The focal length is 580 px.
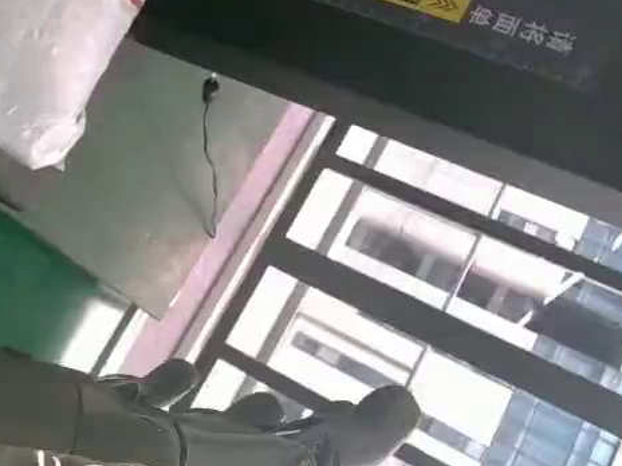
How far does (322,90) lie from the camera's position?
1.191ft

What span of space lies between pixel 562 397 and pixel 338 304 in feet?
3.778

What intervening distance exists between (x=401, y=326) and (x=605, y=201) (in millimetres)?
2759

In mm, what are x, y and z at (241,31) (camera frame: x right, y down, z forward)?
(-45, -129, 374)

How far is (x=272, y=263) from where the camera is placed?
320.4cm

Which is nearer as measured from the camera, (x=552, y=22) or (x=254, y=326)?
(x=552, y=22)

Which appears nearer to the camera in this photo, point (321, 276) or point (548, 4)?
point (548, 4)

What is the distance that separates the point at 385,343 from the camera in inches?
118.01

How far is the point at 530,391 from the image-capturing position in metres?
2.817

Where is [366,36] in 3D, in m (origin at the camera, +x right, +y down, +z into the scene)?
(0.033, -0.119, 0.361)

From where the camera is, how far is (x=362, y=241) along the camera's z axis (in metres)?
3.235

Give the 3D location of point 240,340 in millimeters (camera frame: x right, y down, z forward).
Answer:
(-376, 571, 3024)

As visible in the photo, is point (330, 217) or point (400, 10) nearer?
point (400, 10)

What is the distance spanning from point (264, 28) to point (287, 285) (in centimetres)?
280.0

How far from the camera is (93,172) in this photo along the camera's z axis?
0.468 m

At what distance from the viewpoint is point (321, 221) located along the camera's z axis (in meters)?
3.297

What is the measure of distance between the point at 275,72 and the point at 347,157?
3.137 meters

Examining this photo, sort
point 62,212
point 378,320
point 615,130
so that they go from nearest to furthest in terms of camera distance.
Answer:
point 615,130 < point 62,212 < point 378,320

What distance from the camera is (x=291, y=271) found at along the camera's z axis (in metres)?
3.180

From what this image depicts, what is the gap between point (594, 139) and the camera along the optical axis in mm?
321

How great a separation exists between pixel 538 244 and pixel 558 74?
302.8 cm

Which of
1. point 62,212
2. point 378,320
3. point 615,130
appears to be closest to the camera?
point 615,130

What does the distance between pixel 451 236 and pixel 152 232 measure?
2757 millimetres
